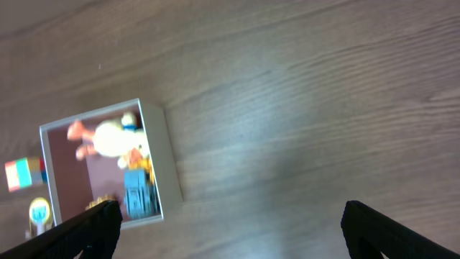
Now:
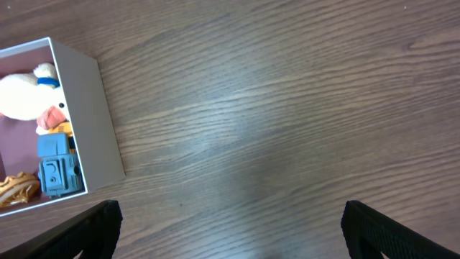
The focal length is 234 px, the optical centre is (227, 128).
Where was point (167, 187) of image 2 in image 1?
[217, 212]
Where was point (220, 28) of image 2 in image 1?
[262, 83]
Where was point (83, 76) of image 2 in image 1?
[156, 125]
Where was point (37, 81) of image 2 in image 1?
[123, 127]
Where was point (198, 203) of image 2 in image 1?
[241, 226]
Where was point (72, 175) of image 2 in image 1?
[148, 201]
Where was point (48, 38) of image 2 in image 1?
[138, 99]
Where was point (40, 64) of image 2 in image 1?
[125, 113]
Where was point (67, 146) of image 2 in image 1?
[145, 179]
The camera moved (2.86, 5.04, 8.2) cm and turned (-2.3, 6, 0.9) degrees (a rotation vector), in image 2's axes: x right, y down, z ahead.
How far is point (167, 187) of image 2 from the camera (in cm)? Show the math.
In image 1: (217, 212)
Lens distortion: small
With the camera's turn undone = (217, 212) rotated by (2.3, -6, -0.9) degrees = (194, 203)
Disparity in x = 194 − 167 = 27 px
Pixels from centre = 194 − 227 = -33 px
Depth = (focal length × move right − pixels from centre × move ahead) / disparity = (234 × 2.86 − (-33) × 8.2) / 27 = (669.24 − (-270.6)) / 27 = 939.84 / 27 = 34.8 cm
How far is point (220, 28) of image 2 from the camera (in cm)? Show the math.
In image 1: (262, 83)
Lens distortion: small
With the camera's turn undone = (262, 83) rotated by (2.3, -6, -0.9) degrees = (237, 73)
Disparity in y = 73 − 28 = 45 px
Pixels from centre = 73 − 128 = -55 px
Depth = (focal length × move down − pixels from centre × move ahead) / disparity = (234 × 5.04 − (-55) × 8.2) / 45 = (1179.36 − (-451)) / 45 = 1630.36 / 45 = 36.2 cm
